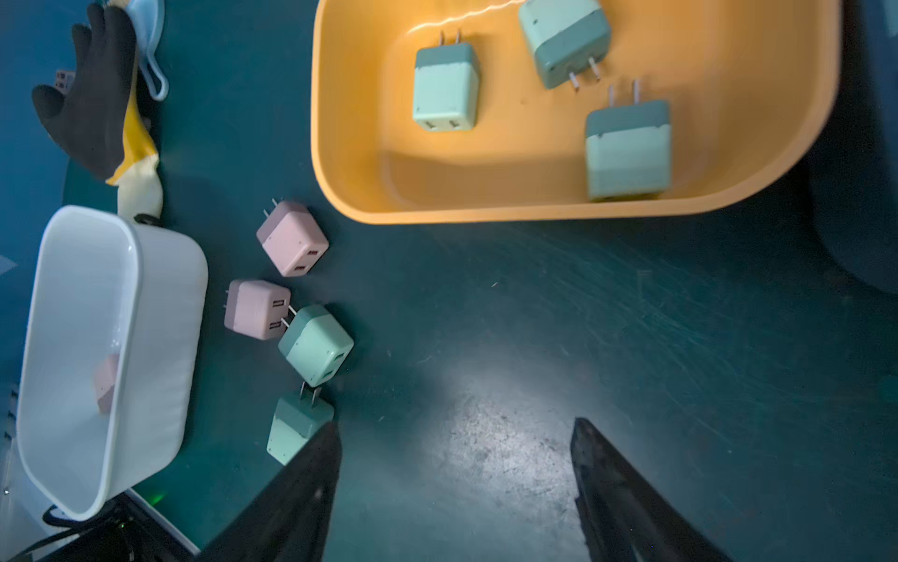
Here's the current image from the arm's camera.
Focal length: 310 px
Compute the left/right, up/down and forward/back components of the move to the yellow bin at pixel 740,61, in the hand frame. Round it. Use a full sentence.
My fingers reach the yellow bin at pixel 740,61 once I move 0.15 m right, 0.10 m up and 0.13 m forward.
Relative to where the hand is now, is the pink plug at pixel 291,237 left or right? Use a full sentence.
The pink plug at pixel 291,237 is positioned to the gripper's left.
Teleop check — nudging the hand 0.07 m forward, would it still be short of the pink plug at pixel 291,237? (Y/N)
Y.
